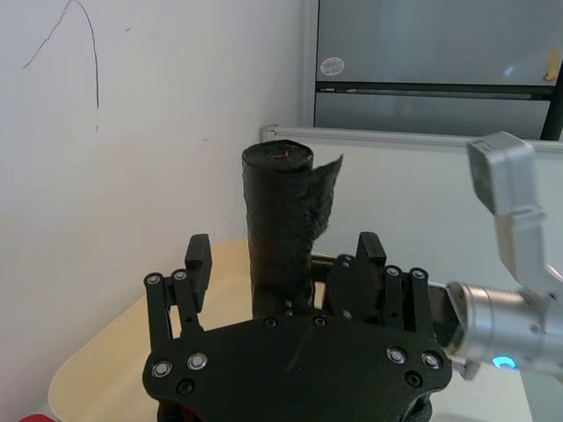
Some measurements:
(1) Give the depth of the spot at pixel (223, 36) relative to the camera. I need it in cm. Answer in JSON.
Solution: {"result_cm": 62.2}
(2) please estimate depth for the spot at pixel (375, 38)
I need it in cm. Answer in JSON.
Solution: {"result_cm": 96.2}
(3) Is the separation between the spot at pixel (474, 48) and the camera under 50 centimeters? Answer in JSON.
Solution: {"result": false}
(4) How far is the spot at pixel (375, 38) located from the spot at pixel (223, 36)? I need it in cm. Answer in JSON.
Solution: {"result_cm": 52.8}
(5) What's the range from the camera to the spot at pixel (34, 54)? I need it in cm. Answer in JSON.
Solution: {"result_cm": 33.1}
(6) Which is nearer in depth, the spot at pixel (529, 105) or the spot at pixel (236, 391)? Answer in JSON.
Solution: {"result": "spot at pixel (236, 391)"}
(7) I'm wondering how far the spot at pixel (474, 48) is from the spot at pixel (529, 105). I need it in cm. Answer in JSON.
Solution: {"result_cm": 20.9}
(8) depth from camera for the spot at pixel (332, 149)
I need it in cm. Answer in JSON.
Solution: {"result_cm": 78.7}
